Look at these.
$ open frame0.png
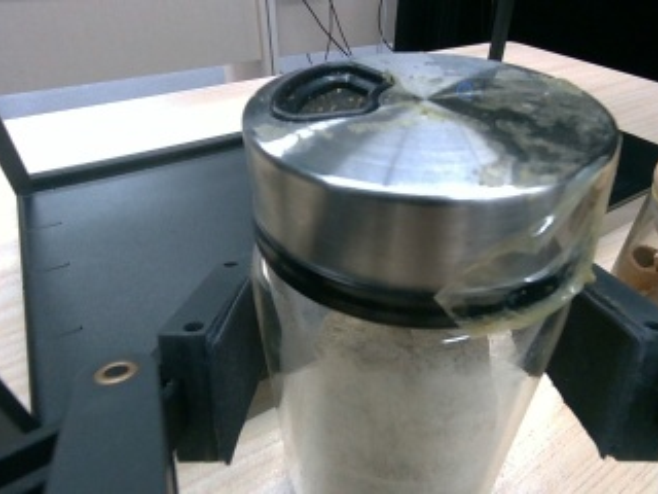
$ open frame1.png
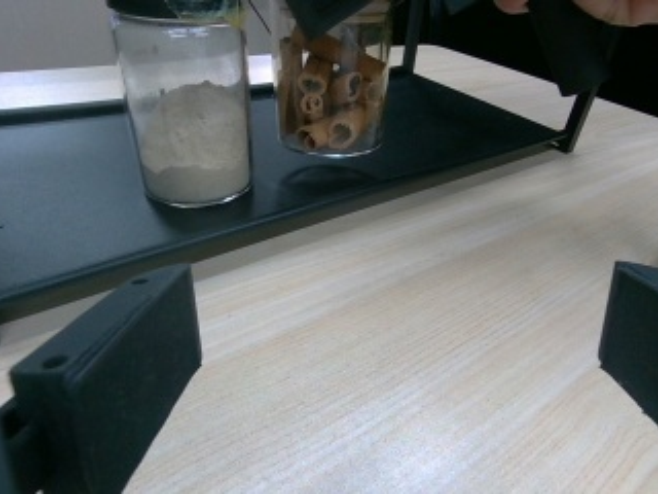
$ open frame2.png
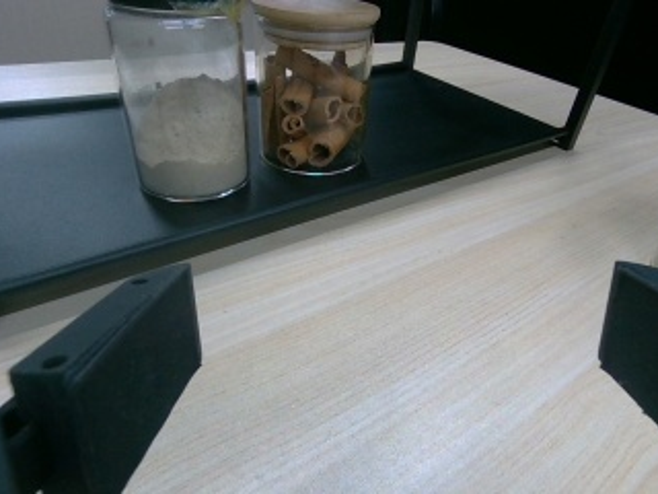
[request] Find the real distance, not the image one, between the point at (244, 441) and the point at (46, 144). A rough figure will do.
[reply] around 22 cm
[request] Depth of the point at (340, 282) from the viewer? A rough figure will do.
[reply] around 18 cm
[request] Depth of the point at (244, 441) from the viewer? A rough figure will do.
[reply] around 12 cm
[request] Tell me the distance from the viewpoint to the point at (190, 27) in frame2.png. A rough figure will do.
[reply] around 17 cm
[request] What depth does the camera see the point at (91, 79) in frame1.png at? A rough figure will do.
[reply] around 43 cm
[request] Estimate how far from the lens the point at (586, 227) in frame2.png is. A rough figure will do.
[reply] around 23 cm
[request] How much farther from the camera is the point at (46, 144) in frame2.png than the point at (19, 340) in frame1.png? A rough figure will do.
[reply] 11 cm
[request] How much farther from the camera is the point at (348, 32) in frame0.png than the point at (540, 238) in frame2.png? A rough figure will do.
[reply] 161 cm
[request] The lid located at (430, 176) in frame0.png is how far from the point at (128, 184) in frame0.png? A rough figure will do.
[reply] around 28 cm
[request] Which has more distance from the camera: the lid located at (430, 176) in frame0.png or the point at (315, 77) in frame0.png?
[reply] the point at (315, 77) in frame0.png
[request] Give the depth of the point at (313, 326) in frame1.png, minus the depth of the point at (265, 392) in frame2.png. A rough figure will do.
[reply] 3 cm
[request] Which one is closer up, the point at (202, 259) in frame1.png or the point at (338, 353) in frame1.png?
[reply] the point at (338, 353) in frame1.png
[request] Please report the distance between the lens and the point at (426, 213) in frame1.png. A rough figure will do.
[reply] around 24 cm
